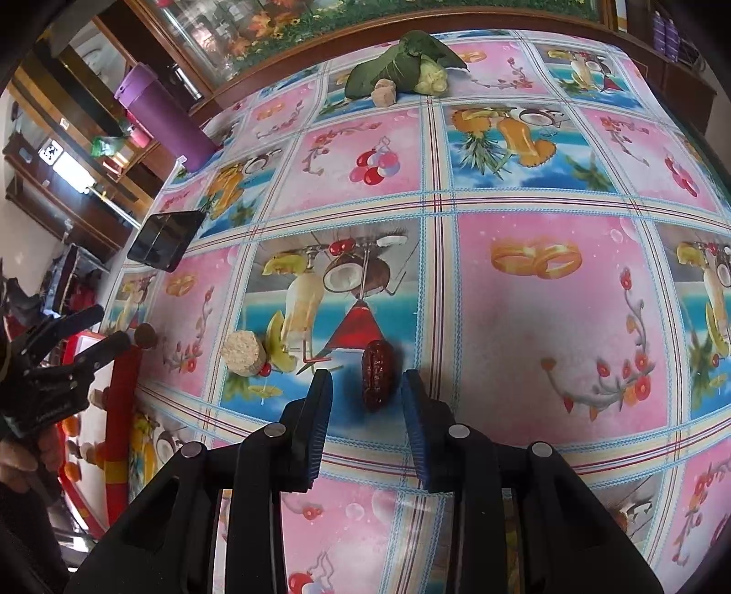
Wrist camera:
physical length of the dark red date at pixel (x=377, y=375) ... 3.4 centimetres.
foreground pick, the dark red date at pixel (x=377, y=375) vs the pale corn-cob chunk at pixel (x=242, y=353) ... The dark red date.
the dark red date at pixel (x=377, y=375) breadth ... 1.6 centimetres.
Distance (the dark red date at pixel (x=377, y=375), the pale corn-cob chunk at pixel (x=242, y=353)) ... 8.1 centimetres.
